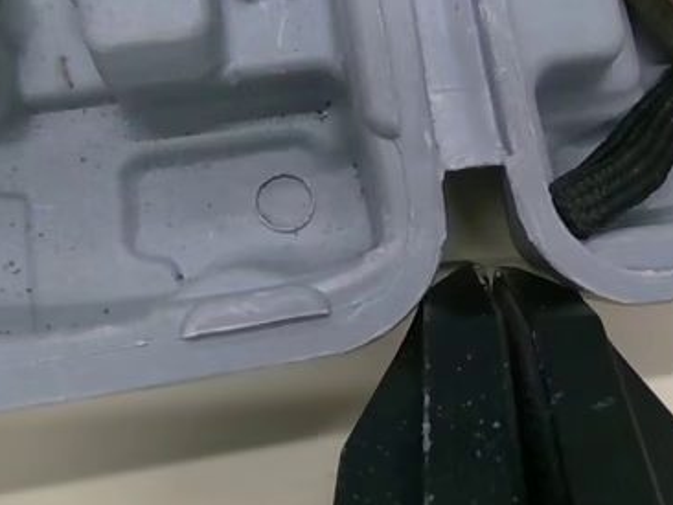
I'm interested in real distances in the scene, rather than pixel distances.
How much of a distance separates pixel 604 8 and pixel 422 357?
0.175ft

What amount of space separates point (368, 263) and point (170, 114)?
0.041 m

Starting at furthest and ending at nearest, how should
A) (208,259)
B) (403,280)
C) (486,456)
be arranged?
(208,259) → (403,280) → (486,456)

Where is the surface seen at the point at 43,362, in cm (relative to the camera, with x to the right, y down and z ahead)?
(-3.2, 1.2, 8.4)

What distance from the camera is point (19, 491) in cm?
10.6

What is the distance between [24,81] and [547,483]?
0.297ft

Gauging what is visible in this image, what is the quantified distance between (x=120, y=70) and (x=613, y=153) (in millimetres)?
67

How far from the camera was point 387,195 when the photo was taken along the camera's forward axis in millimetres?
85

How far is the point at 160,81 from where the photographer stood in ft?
0.328

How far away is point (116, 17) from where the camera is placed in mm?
95

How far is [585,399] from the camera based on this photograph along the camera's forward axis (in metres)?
0.064

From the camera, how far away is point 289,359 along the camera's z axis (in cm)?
8.0

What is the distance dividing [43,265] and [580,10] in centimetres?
8.3

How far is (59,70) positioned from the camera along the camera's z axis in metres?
0.108

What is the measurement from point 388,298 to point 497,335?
0.014m

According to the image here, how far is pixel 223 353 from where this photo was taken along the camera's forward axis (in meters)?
0.082

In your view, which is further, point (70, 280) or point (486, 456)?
point (70, 280)

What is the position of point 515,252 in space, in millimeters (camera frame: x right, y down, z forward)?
(25, 0, 98)

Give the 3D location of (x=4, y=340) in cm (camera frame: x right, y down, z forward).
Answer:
(-3.6, 1.0, 8.5)

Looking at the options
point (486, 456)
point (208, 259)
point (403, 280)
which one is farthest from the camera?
point (208, 259)

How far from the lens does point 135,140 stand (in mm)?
110

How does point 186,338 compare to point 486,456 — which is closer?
point 486,456

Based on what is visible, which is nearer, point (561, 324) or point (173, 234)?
point (561, 324)
